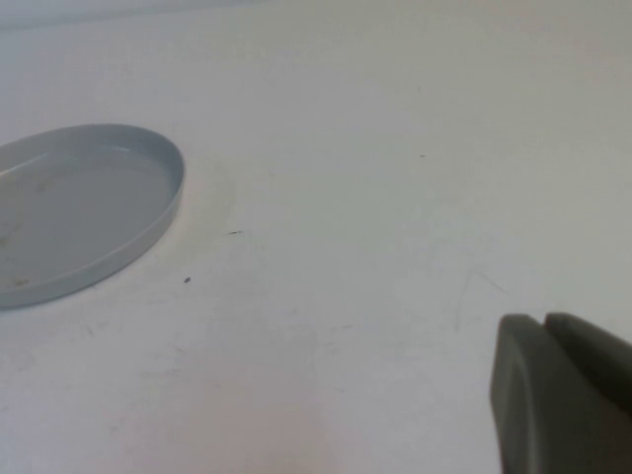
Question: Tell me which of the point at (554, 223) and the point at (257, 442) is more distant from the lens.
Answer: The point at (554, 223).

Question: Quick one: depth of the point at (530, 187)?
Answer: 15.0 inches.

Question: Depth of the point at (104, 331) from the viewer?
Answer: 12.3 inches.

